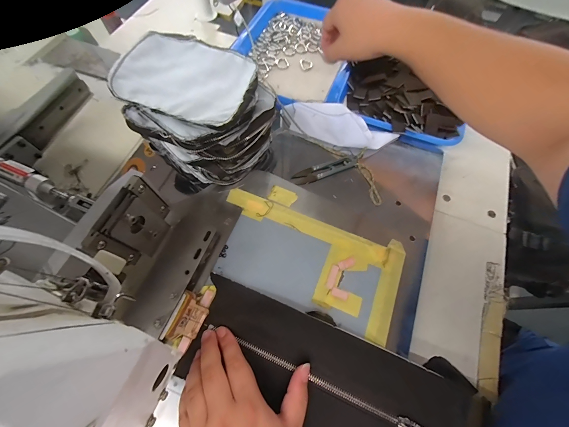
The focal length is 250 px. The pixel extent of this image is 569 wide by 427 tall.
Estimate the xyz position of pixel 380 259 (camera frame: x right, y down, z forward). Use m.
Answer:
(0.126, 0.060, 0.334)

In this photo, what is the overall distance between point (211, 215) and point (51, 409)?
0.27 metres

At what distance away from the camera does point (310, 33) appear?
537 millimetres

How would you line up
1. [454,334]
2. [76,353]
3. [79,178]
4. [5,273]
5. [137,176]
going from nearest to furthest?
[76,353] → [5,273] → [137,176] → [454,334] → [79,178]

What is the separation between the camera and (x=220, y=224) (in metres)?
0.35

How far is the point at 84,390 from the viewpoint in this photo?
10.1cm

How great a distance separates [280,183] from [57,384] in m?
0.32

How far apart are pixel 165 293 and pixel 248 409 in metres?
0.15

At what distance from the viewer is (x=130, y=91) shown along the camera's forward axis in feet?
0.87

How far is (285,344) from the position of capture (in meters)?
0.29

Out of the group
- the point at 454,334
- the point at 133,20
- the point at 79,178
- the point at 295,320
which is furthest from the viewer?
the point at 133,20

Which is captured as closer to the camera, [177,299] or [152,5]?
[177,299]

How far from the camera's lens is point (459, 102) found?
1.071 ft

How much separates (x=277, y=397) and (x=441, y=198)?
0.36 metres

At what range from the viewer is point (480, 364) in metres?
0.31

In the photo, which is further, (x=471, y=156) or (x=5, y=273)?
(x=471, y=156)

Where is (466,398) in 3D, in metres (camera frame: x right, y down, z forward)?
(0.197, 0.200, 0.274)

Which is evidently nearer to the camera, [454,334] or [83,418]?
[83,418]

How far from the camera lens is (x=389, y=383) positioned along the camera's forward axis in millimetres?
277

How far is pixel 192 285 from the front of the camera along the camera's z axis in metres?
0.32

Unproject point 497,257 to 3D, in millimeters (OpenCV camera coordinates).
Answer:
(304, 62, 361)

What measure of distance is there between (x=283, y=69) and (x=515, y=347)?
23.74 inches

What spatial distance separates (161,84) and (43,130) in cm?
22.2
